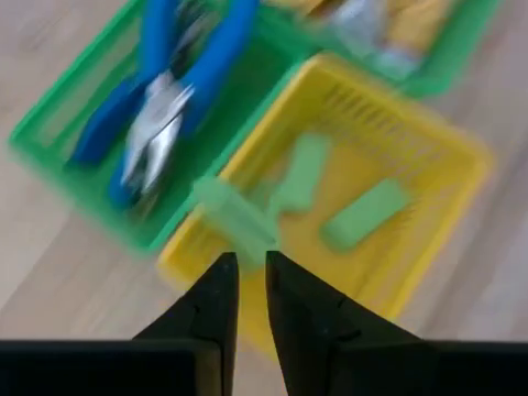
| est. length of the short light-green rectangular eraser stick at (383,201) | 6 centimetres |
| gripper opening for the short light-green rectangular eraser stick at (383,201) | 2 centimetres |
| measured depth of the short light-green rectangular eraser stick at (383,201) | 23 centimetres |
